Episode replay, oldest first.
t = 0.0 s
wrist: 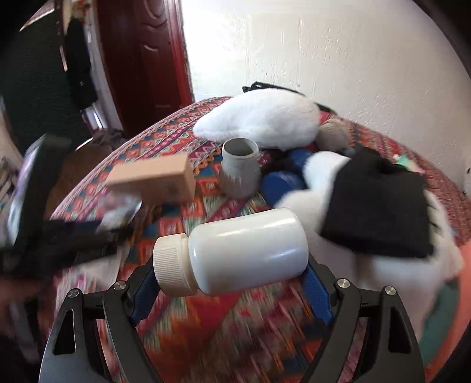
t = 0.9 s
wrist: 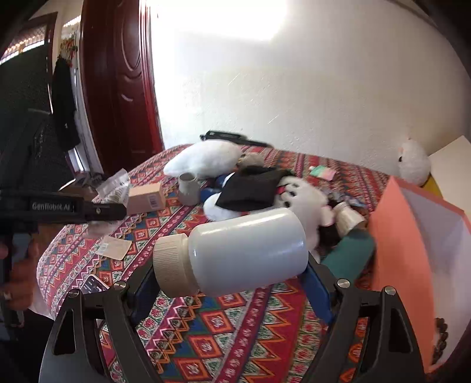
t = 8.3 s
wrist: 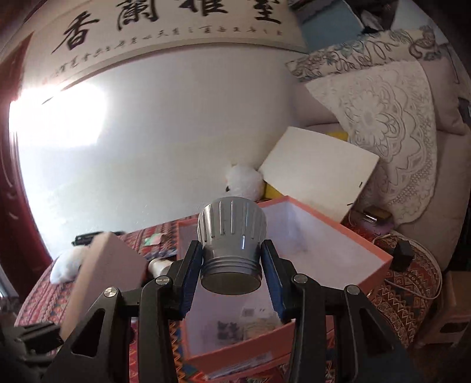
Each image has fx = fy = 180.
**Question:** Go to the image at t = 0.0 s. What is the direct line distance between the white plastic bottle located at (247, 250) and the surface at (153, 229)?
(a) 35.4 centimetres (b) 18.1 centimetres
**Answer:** b

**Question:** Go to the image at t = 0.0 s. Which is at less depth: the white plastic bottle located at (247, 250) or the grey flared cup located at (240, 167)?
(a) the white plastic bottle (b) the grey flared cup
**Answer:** a

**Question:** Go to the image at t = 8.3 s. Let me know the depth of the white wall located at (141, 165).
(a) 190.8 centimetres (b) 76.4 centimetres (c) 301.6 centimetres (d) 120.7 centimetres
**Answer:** b

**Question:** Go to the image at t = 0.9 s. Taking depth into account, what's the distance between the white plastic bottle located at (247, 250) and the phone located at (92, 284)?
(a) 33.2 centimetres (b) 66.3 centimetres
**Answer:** a

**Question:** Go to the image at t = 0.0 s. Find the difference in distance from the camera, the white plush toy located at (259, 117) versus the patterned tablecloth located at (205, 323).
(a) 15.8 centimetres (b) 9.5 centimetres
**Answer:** b

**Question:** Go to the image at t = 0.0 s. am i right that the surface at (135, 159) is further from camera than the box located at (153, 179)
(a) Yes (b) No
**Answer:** a

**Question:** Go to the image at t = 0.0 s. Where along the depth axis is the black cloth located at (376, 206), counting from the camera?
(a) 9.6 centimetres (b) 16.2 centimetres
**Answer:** a

